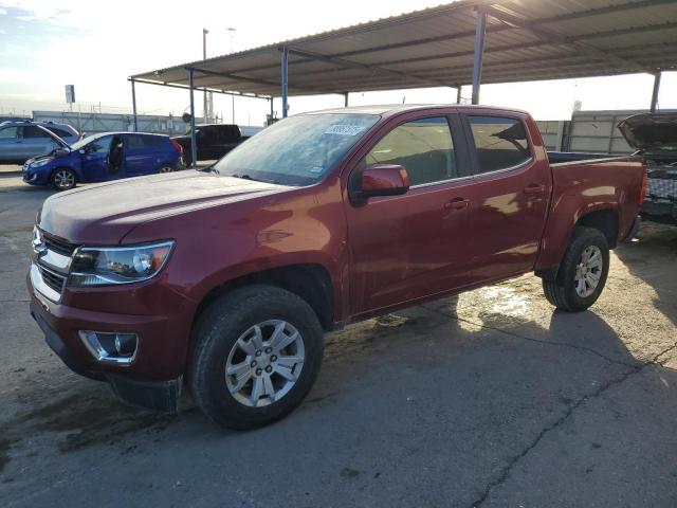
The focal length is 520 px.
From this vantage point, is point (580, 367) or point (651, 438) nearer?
point (651, 438)

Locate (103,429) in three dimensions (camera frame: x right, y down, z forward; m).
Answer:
(-1.35, 1.00, 2.98)

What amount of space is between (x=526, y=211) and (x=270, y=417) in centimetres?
259

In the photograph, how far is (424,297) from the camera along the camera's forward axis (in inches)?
146

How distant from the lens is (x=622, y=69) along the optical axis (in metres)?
13.7

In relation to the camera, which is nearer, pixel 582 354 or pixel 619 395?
pixel 619 395

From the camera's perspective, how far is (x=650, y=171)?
7.66m

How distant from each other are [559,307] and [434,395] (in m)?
2.19

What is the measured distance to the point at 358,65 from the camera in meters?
14.9

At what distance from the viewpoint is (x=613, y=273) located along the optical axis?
6453 mm

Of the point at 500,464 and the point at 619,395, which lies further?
the point at 619,395

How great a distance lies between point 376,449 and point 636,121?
25.1 ft

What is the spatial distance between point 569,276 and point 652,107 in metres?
12.1

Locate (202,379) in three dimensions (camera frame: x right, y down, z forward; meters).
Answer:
(-0.70, 0.64, 2.67)

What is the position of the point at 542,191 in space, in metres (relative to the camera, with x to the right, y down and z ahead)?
(1.68, -0.52, 4.29)

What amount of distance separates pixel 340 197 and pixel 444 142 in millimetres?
1135

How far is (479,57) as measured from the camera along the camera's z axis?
873cm

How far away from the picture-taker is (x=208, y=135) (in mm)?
21391

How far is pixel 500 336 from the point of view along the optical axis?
4398mm

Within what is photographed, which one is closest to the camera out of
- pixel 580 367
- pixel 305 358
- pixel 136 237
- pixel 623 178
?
pixel 136 237

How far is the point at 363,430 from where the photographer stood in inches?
117

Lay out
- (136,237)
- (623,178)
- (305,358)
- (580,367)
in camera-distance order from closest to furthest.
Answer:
(136,237) → (305,358) → (580,367) → (623,178)

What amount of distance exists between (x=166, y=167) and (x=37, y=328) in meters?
10.4
